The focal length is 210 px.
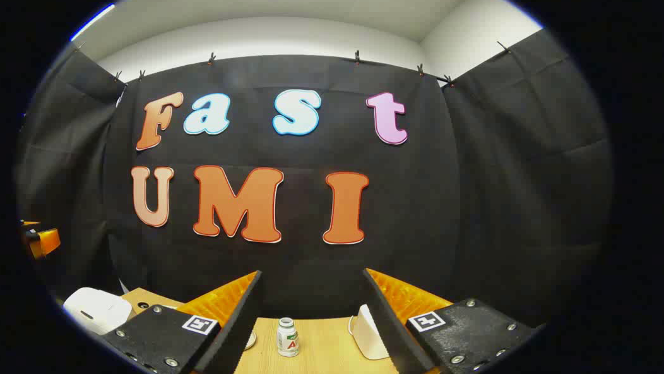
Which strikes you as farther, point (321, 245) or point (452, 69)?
point (452, 69)

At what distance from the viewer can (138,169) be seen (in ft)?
2.08

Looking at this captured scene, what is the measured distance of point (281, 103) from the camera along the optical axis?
2.428ft

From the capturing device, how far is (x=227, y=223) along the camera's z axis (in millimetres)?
678

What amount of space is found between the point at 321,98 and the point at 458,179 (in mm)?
734

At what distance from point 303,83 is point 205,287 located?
1104 millimetres

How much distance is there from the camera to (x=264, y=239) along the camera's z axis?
693mm

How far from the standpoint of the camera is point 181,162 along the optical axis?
2.182 ft

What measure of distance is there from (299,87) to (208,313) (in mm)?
887

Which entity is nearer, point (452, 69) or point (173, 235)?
point (173, 235)

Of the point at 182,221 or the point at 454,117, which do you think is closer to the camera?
the point at 182,221

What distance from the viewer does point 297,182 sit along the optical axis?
0.72 meters

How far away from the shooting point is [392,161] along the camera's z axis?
0.78 metres

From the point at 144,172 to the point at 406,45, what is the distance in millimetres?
2183

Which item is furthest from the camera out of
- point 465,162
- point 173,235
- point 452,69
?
point 452,69

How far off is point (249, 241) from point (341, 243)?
0.34 meters

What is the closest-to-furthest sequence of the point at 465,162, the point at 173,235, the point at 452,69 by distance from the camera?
1. the point at 173,235
2. the point at 465,162
3. the point at 452,69

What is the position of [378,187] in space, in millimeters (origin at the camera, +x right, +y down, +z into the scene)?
(178, 5, 761)

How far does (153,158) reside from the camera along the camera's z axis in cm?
64.7

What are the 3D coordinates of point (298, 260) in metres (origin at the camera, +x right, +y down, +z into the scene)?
(-0.118, 0.314, 0.708)

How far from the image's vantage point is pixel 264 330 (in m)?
0.53

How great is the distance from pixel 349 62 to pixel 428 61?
1085 mm

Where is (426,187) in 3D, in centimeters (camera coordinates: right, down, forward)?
(39.8, 0.6, 78.5)
